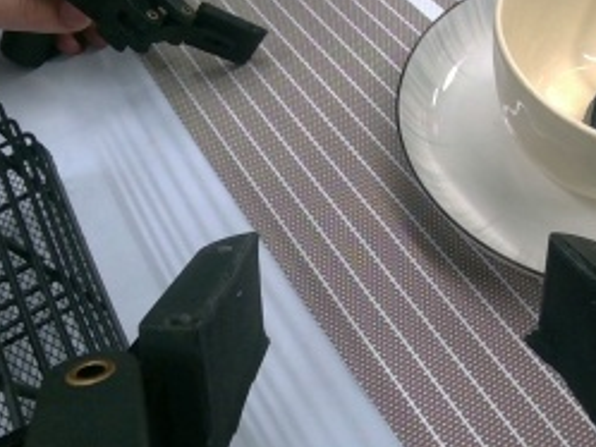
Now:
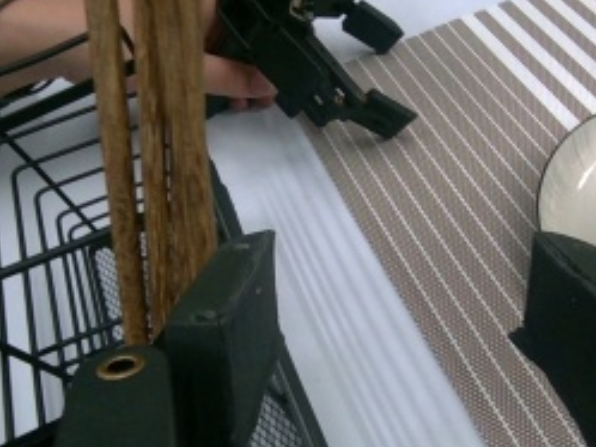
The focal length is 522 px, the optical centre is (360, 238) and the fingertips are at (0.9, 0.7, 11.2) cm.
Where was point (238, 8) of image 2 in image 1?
out of view
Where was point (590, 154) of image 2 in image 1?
[458, 46]
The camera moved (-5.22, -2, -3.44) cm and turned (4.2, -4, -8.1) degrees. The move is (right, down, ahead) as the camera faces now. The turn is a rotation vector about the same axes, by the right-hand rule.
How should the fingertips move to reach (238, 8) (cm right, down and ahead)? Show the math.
Match in image 1: out of view, so can't triangulate
Estimated depth ≈ 27.9 cm
Right of the camera = (x − centre x) × depth / focal length = (238 − 360) × 27.9 / 522 = -6.5 cm
Down from the camera = (y − centre y) × depth / focal length = (8 − 238) × 27.9 / 522 = -12.3 cm
From the fingertips = (right, down, depth) − fingertips = (-6.5, -12.3, 27.9) − (0.9, 0.7, 11.2) = (-7.4, -13.0, 16.7) cm
Is that point where the fingertips would close? no
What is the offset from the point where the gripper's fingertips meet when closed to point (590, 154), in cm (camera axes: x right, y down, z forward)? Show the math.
Match in image 1: (458, 46)
Lens distortion: small
Without the rotation = (458, 46) rotated by (-4.2, 4, 8.1) degrees = (517, 103)
Disparity in x = 517 − 590 = -73 px
Pixels from centre = 517 − 360 = 157 px
Depth = (focal length × move right − pixels from centre × move ahead) / disparity = (522 × (-5.22) − 157 × (-3.44)) / (-73) = (-2724.84 − (-540.08)) / (-73) = -2184.76 / (-73) = 29.9 cm
Right of the camera = (x − centre x) × depth / focal length = (590 − 360) × 29.9 / 522 = 13.2 cm
Down from the camera = (y − centre y) × depth / focal length = (154 − 238) × 29.9 / 522 = -4.8 cm
From the fingertips = (right, down, depth) − fingertips = (13.2, -4.8, 29.9) − (0.9, 0.7, 11.2) = (12.3, -5.5, 18.7) cm
Is that point where the fingertips would close? no
